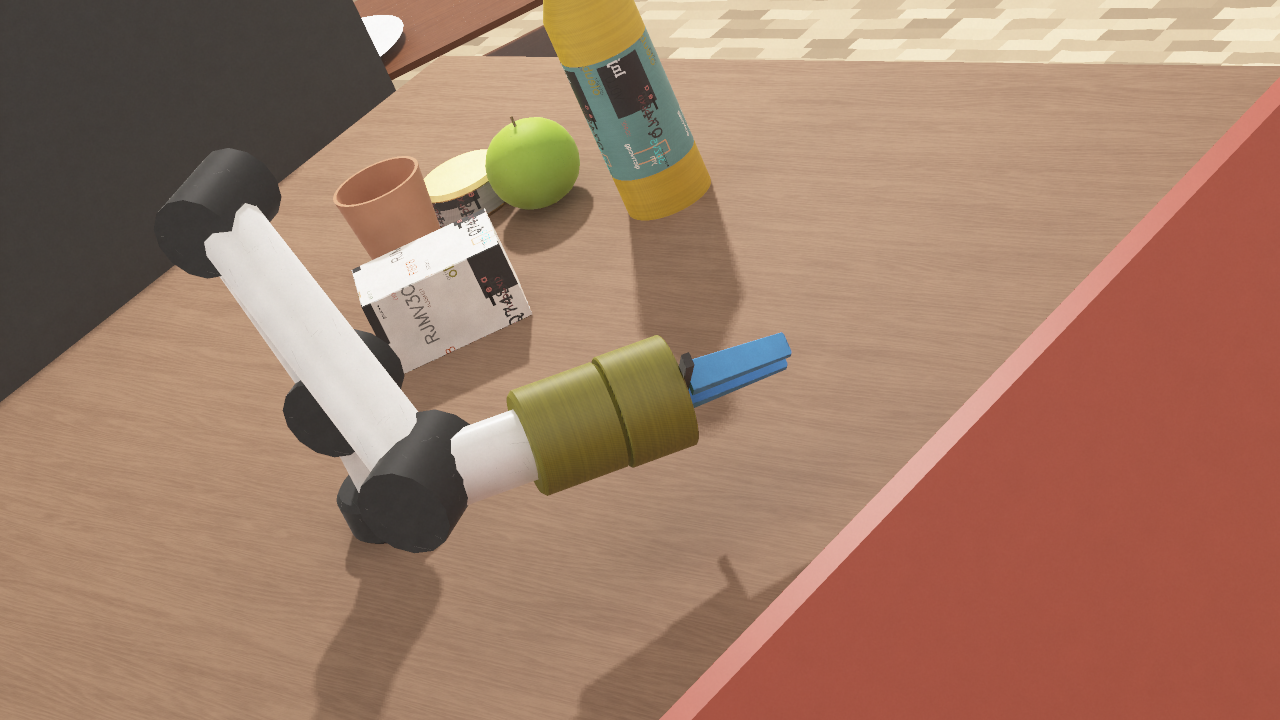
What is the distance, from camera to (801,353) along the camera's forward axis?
2075 mm

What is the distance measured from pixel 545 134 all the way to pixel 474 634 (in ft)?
2.106

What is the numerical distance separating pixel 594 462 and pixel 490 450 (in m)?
0.068

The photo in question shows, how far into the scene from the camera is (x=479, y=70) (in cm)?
282.0

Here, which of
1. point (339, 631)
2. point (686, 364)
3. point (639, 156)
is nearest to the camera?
point (686, 364)

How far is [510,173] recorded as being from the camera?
243.2cm

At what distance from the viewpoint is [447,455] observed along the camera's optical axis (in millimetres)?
1827

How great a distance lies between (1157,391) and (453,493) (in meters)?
0.451

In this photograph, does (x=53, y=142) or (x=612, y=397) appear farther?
(x=53, y=142)

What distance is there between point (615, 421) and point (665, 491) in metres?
0.162

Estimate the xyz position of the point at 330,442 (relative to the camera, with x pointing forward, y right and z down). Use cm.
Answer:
(204.0, -22.4, 6.0)

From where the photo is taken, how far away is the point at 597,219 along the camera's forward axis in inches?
94.94

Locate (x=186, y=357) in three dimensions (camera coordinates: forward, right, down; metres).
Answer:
(2.503, -0.402, -0.002)

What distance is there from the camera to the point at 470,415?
2.196 meters

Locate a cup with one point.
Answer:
[387, 205]

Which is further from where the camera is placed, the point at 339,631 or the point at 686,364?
the point at 339,631

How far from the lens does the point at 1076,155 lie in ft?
7.118

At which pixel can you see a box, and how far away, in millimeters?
[441,291], 2279 millimeters

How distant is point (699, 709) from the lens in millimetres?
1510
